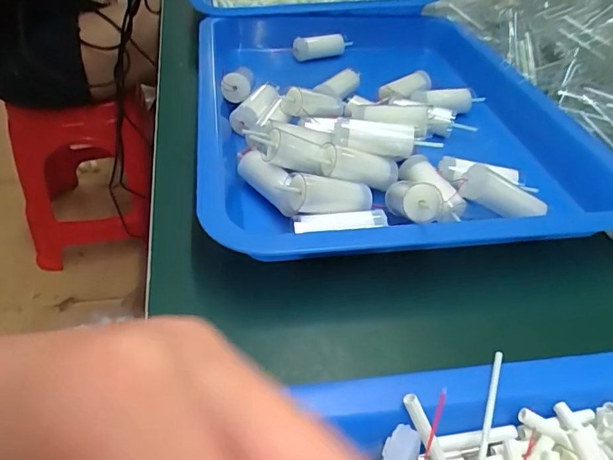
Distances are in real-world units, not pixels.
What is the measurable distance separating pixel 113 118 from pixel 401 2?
2.365ft

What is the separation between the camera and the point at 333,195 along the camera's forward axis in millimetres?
257

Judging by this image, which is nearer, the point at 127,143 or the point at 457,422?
the point at 457,422

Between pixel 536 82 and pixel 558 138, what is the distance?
0.067m

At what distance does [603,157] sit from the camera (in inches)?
12.64

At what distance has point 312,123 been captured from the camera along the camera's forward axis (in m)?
0.325

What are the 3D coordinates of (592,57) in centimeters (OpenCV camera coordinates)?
(24.2, -14.6, 39.2)

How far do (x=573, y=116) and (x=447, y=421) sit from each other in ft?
0.963

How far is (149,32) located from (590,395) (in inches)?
31.38

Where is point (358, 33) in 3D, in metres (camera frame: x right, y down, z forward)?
(0.057, -0.214, 0.505)

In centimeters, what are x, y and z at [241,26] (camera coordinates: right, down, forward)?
(-6.3, -19.9, 45.5)

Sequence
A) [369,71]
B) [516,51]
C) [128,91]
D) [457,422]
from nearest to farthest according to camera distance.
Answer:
1. [457,422]
2. [516,51]
3. [369,71]
4. [128,91]

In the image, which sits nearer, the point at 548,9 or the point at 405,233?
the point at 405,233

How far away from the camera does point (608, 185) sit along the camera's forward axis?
0.299 metres

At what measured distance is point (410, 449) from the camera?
161 mm

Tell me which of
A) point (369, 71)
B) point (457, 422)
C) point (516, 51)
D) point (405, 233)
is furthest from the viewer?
point (369, 71)

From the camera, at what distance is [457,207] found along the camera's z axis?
273 mm

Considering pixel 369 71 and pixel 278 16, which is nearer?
pixel 278 16

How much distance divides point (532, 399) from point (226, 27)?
0.408 m

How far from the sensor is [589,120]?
0.355 metres

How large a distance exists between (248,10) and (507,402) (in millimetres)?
413

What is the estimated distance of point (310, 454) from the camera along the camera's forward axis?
0.283 feet

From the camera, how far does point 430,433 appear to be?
0.539 feet
